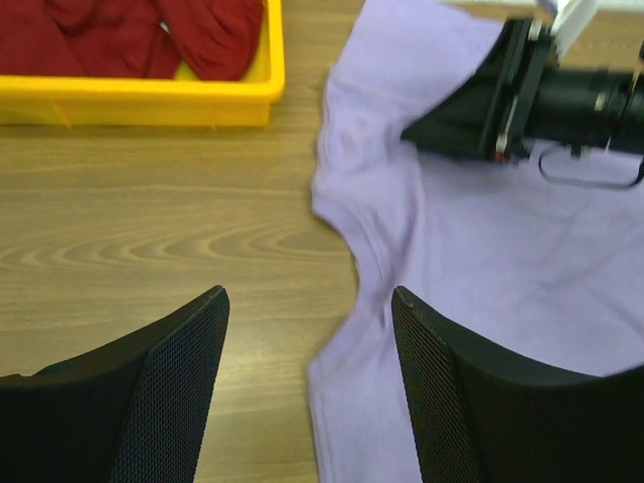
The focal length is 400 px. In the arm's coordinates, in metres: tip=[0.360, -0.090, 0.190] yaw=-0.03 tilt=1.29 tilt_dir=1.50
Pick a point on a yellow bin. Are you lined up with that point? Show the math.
Yellow bin: at (45, 101)
Where the gripper would land if lowered straight down: (288, 357)
Gap right in the image: about -0.204 m
Gap up in the image: about 0.190 m
Image right, in the arm's axes = (cos(yaw), sin(yaw)) = (cos(-0.03), sin(-0.03)) = (1.000, -0.030)
Image up, in the arm's axes = (-sin(yaw), cos(yaw)) = (0.030, 1.000)
Move = gap right * image right + gap up * image up = -0.204 * (1.000, -0.030) + 0.190 * (0.030, 1.000) = (-0.198, 0.196) m
New position = tip + move = (0.360, -0.090) + (-0.198, 0.196) = (0.162, 0.106) m
Length of the move = sqrt((-0.198)^2 + 0.196^2) = 0.279 m
Lined up (within 0.02 m)? 0.279 >= 0.02, so no
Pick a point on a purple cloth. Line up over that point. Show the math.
Purple cloth: at (533, 262)
Where the gripper would land if lowered straight down: (288, 357)
Gap right in the image: about 0.220 m
Gap up in the image: about 0.088 m
Image right, in the arm's axes = (cos(yaw), sin(yaw)) = (cos(-0.03), sin(-0.03)) = (1.000, -0.030)
Image up, in the arm's axes = (-sin(yaw), cos(yaw)) = (0.030, 1.000)
Move = gap right * image right + gap up * image up = 0.220 * (1.000, -0.030) + 0.088 * (0.030, 1.000) = (0.223, 0.081) m
New position = tip + move = (0.360, -0.090) + (0.223, 0.081) = (0.583, -0.009) m
Length of the move = sqrt(0.223^2 + 0.081^2) = 0.237 m
Lined up before moving (within 0.02 m)? 0.237 >= 0.02, so no
